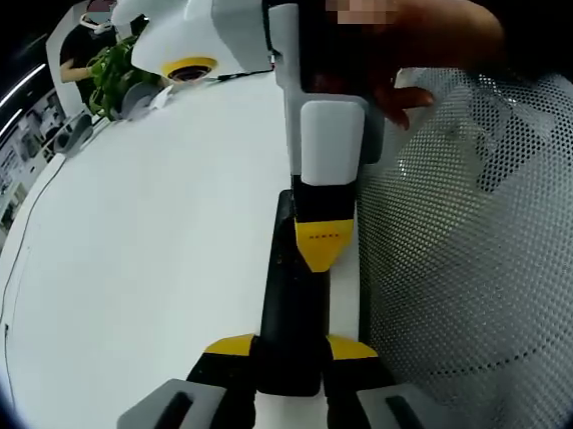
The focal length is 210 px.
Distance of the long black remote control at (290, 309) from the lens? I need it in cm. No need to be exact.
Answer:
12 cm
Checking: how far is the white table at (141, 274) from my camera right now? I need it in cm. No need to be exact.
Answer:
15 cm
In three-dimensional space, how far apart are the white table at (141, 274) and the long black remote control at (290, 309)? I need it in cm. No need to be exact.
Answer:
13 cm
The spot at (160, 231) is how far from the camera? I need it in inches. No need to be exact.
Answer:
7 in
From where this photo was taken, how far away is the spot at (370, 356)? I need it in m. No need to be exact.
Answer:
0.07 m
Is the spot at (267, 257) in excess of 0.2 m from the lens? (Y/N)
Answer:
N
